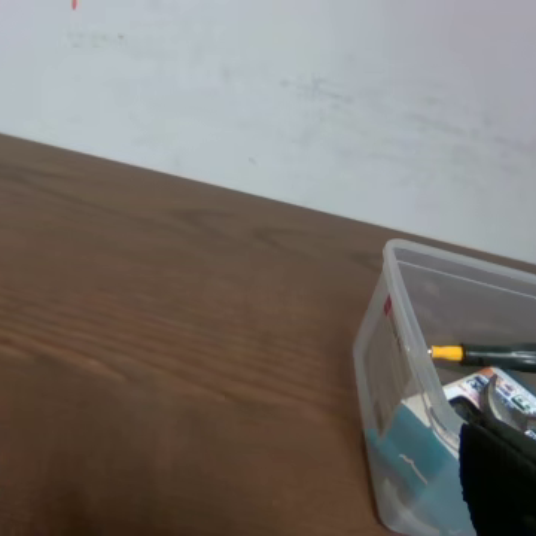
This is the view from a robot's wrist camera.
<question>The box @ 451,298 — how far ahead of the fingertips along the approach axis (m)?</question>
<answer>0.258</answer>
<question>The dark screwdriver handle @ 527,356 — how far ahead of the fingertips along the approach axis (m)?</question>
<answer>0.238</answer>
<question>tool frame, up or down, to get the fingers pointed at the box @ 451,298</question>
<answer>down</answer>
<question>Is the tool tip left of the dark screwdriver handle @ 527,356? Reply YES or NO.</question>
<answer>YES</answer>
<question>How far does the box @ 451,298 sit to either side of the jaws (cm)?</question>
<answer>right by 17.5</answer>
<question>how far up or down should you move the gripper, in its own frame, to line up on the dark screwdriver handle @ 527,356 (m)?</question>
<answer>down by 0.156</answer>
